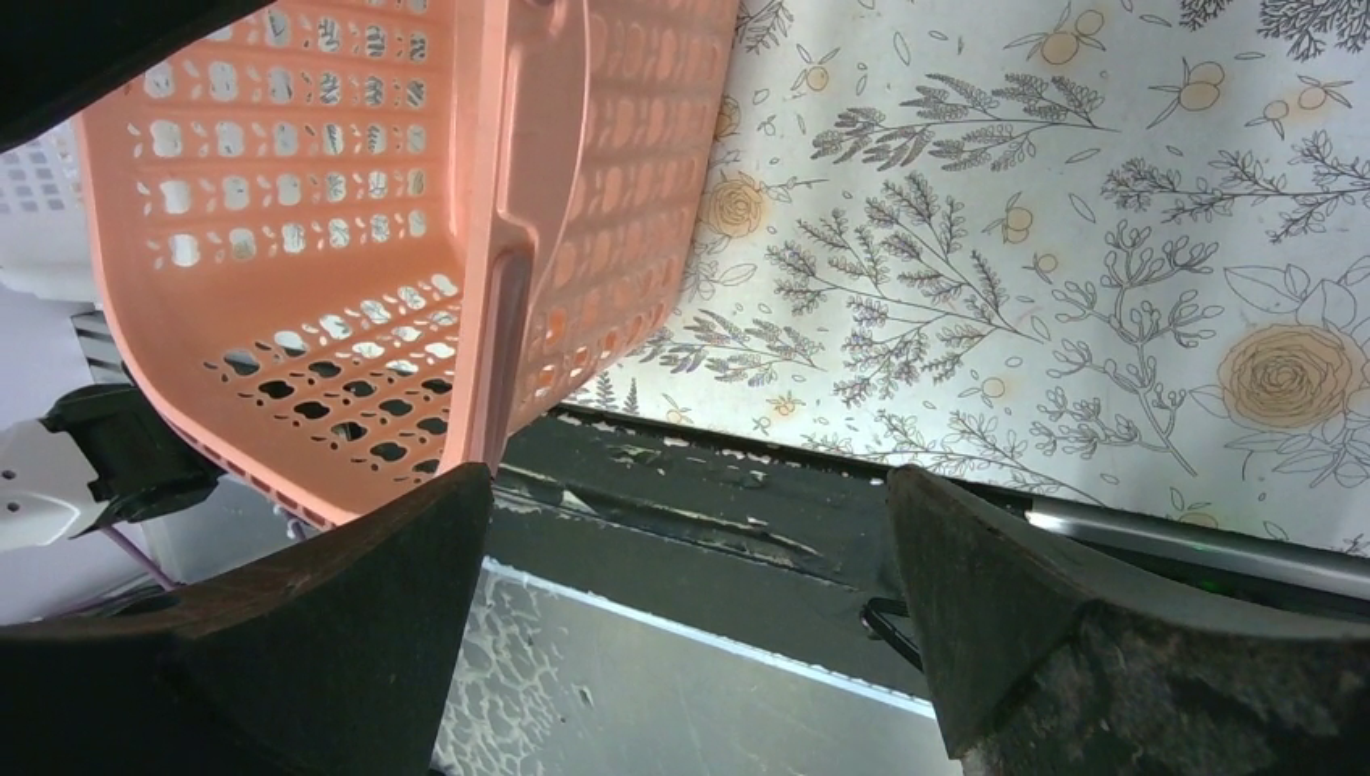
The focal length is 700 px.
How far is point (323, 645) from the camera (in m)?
0.084
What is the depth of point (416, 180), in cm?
36.9
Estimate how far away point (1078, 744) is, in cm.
7.7
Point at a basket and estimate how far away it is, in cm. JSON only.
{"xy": [396, 173], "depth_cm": 35.8}
